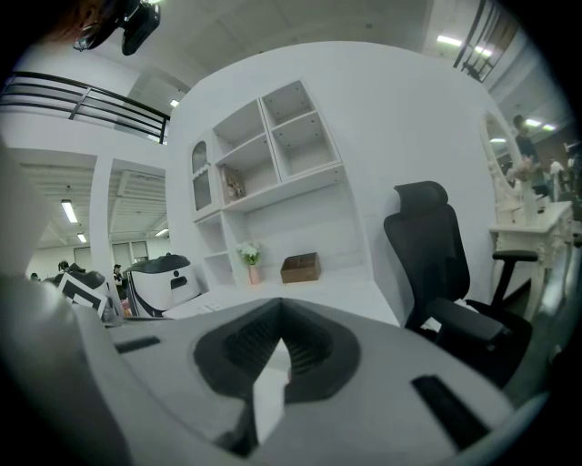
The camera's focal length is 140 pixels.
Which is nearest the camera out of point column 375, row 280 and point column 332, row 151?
point column 332, row 151
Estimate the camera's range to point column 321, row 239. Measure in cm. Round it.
80
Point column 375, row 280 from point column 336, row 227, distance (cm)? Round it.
40
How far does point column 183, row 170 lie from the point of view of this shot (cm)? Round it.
124
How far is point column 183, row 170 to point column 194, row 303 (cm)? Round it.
140
